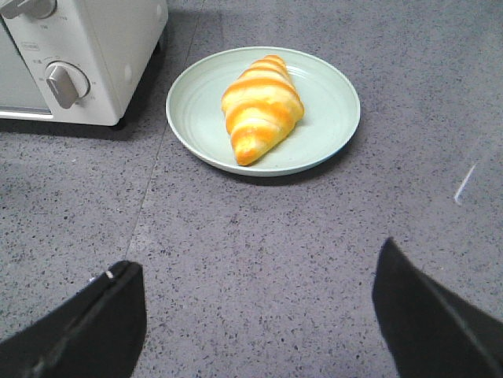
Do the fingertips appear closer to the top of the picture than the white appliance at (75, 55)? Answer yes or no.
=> No
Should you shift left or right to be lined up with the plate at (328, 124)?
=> Right
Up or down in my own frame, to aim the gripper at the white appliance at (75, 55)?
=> Up
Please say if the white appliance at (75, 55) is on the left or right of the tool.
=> Left
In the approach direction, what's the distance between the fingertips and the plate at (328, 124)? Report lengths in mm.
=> 302 mm
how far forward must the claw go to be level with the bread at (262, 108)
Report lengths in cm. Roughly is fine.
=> 27 cm
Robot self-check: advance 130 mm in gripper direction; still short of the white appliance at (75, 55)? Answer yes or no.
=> Yes
